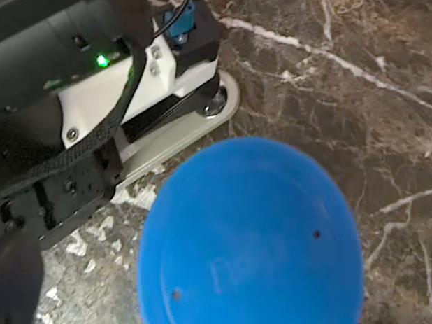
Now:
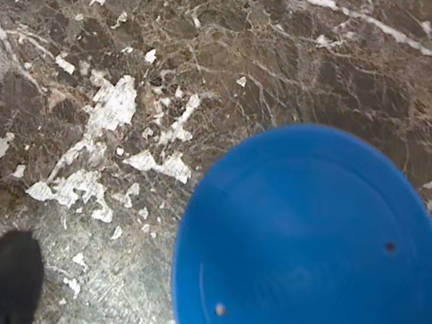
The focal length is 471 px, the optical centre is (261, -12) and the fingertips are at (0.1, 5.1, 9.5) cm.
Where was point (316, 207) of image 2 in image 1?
[261, 204]
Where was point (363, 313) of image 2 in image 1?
[291, 292]
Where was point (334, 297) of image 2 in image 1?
[272, 278]
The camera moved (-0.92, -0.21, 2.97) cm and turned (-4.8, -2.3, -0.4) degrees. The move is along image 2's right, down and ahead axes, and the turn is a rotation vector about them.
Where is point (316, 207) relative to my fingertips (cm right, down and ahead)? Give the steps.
In image 1: (261, 204)
Lens distortion: small
Corrected for the turn = (261, 204) rotated by (4.8, 2.3, 0.4) degrees = (278, 158)
Parallax in y = 158 − 207 = -49 px
Pixels from centre = 158 − (-12) = 170 px
Depth = (focal length × move down − pixels from centre × move ahead) ÷ parallax = (471 × (-0.21) − 170 × 2.97) ÷ (-49) = (-98.91 − 504.9) ÷ (-49) = -603.81 ÷ (-49) = 12.3 cm
Right of the camera ≈ 1.5 cm
Down from the camera ≈ 5.3 cm
Offset = (right, down, depth) − fingertips = (1.5, 5.3, 12.3) − (0.1, 5.1, 9.5) = (1.4, 0.2, 2.8) cm
Between the fingers? no
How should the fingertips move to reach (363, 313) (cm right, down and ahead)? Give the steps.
In image 1: (291, 292)
Lens distortion: small
Corrected for the turn = (291, 292) rotated by (4.8, 2.3, 0.4) degrees = (306, 240)
Parallax in y = 240 − 313 = -73 px
Pixels from centre = 240 − (-12) = 252 px
Depth = (focal length × move down − pixels from centre × move ahead) ÷ parallax = (471 × (-0.21) − 252 × 2.97) ÷ (-73) = (-98.91 − 748.44) ÷ (-73) = -847.35 ÷ (-73) = 11.6 cm
Right of the camera ≈ 2.5 cm
Down from the camera ≈ 7.5 cm
Offset = (right, down, depth) − fingertips = (2.5, 7.5, 11.6) − (0.1, 5.1, 9.5) = (2.4, 2.4, 2.1) cm
Between the fingers? no
